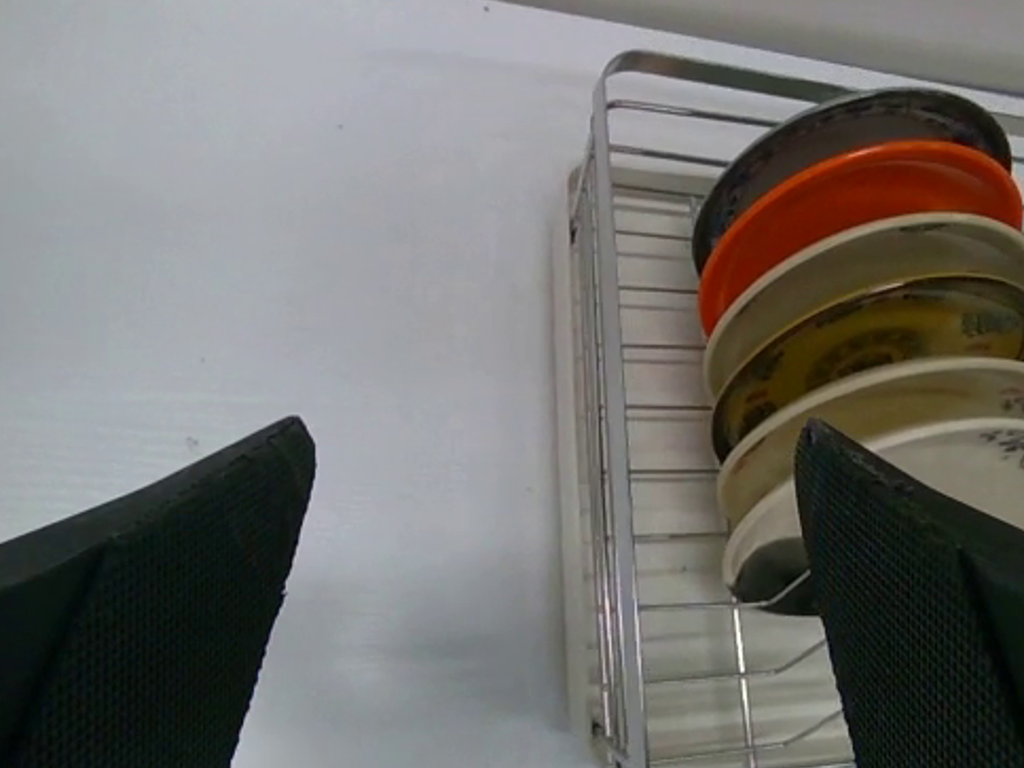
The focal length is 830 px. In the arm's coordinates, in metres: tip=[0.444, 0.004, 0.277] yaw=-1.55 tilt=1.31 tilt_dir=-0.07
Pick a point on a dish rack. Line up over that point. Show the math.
Dish rack: pixel (705, 707)
Going straight down, the gripper lands at: (394, 588)
Gap right in the image: about 0.148 m
Gap up in the image: about -0.049 m
Image right, in the arm's axes = (cos(yaw), sin(yaw)) = (cos(-1.55), sin(-1.55)) = (0.021, -1.000)
Image up, in the arm's axes = (-sin(yaw), cos(yaw)) = (1.000, 0.021)
Move = gap right * image right + gap up * image up = 0.148 * (0.021, -1.000) + (-0.049) * (1.000, 0.021) = (-0.046, -0.149) m
Goal = tip + move = (0.444, 0.004) + (-0.046, -0.149) = (0.398, -0.145) m
Distance to move = sqrt((-0.046)^2 + (-0.149)^2) = 0.156 m
Lined up before the move (within 0.02 m)? 0.156 >= 0.02, so no
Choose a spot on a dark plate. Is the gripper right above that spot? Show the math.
Dark plate: pixel (893, 115)
Going straight down, the gripper lands at: (394, 588)
Gap right in the image: about 0.165 m
Gap up in the image: about 0.173 m
Image right, in the arm's axes = (cos(yaw), sin(yaw)) = (cos(-1.55), sin(-1.55)) = (0.021, -1.000)
Image up, in the arm's axes = (-sin(yaw), cos(yaw)) = (1.000, 0.021)
Move = gap right * image right + gap up * image up = 0.165 * (0.021, -1.000) + 0.173 * (1.000, 0.021) = (0.176, -0.161) m
Goal = tip + move = (0.444, 0.004) + (0.176, -0.161) = (0.620, -0.157) m
Distance to move = sqrt(0.176^2 + (-0.161)^2) = 0.239 m
Lined up (within 0.02 m)? 0.239 >= 0.02, so no
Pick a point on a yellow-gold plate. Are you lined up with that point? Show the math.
Yellow-gold plate: pixel (946, 316)
Going straight down, the gripper lands at: (394, 588)
Gap right in the image: about 0.204 m
Gap up in the image: about 0.103 m
Image right, in the arm's axes = (cos(yaw), sin(yaw)) = (cos(-1.55), sin(-1.55)) = (0.021, -1.000)
Image up, in the arm's axes = (-sin(yaw), cos(yaw)) = (1.000, 0.021)
Move = gap right * image right + gap up * image up = 0.204 * (0.021, -1.000) + 0.103 * (1.000, 0.021) = (0.107, -0.202) m
Goal = tip + move = (0.444, 0.004) + (0.107, -0.202) = (0.551, -0.198) m
Distance to move = sqrt(0.107^2 + (-0.202)^2) = 0.229 m
Lined up (within 0.02 m)? 0.229 >= 0.02, so no
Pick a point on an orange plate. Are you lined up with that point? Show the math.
Orange plate: pixel (900, 178)
Going straight down, the gripper lands at: (394, 588)
Gap right in the image: about 0.169 m
Gap up in the image: about 0.149 m
Image right, in the arm's axes = (cos(yaw), sin(yaw)) = (cos(-1.55), sin(-1.55)) = (0.021, -1.000)
Image up, in the arm's axes = (-sin(yaw), cos(yaw)) = (1.000, 0.021)
Move = gap right * image right + gap up * image up = 0.169 * (0.021, -1.000) + 0.149 * (1.000, 0.021) = (0.153, -0.166) m
Goal = tip + move = (0.444, 0.004) + (0.153, -0.166) = (0.597, -0.162) m
Distance to move = sqrt(0.153^2 + (-0.166)^2) = 0.226 m
Lined up (within 0.02 m)? 0.226 >= 0.02, so no
